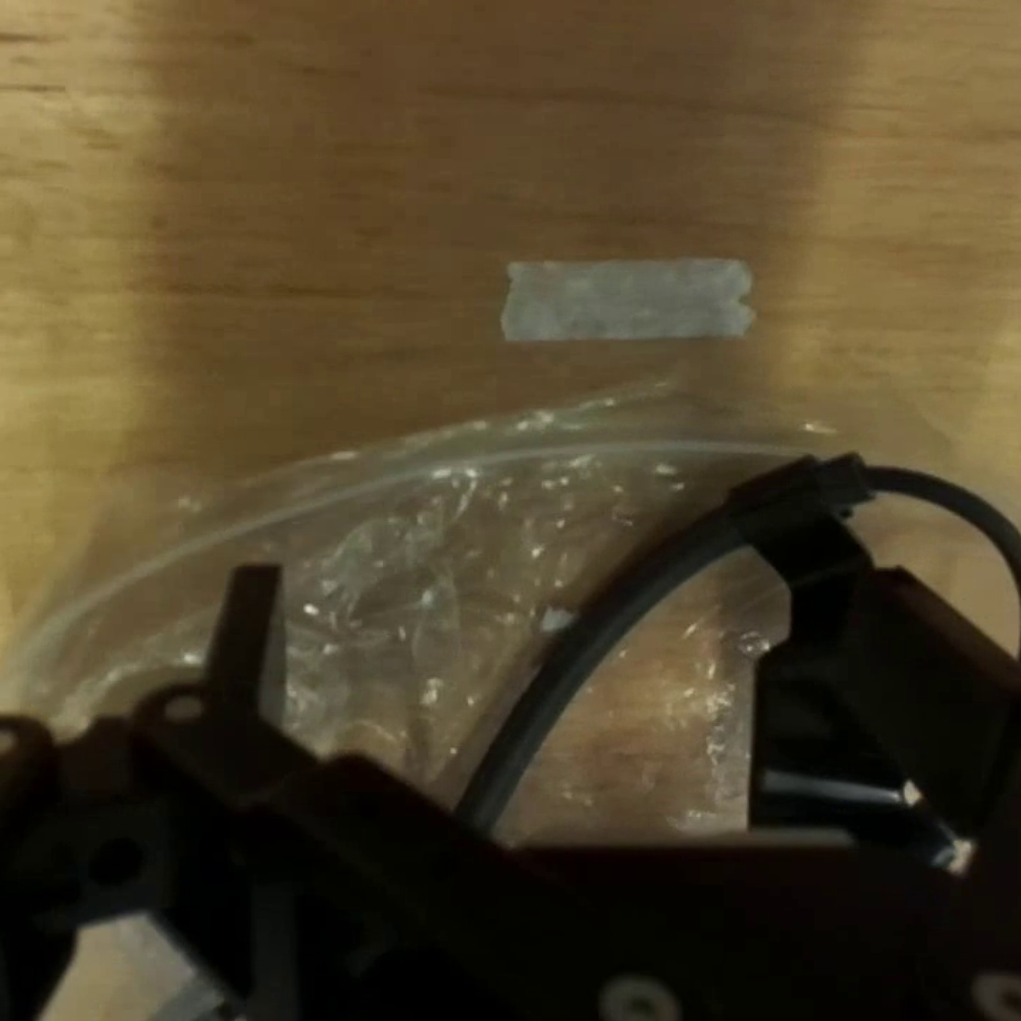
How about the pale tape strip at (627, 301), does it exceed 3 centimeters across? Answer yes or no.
No
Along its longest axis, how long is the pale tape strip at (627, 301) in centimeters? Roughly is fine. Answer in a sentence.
I'd say 4 centimeters.
